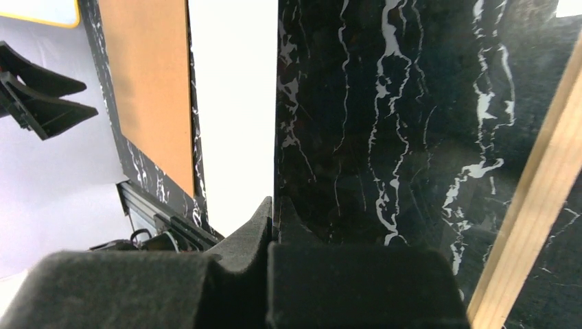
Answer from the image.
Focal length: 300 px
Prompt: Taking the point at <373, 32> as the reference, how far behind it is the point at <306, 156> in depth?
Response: 78 mm

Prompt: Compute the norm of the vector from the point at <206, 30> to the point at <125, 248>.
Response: 407 mm

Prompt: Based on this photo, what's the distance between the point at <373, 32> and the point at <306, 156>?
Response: 121 mm

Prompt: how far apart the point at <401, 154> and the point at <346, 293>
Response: 199 mm

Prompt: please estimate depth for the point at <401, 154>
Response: 214 mm

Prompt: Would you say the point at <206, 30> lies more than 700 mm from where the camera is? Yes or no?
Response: no

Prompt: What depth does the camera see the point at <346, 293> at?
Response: 30 mm

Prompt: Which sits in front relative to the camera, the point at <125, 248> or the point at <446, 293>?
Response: the point at <446, 293>

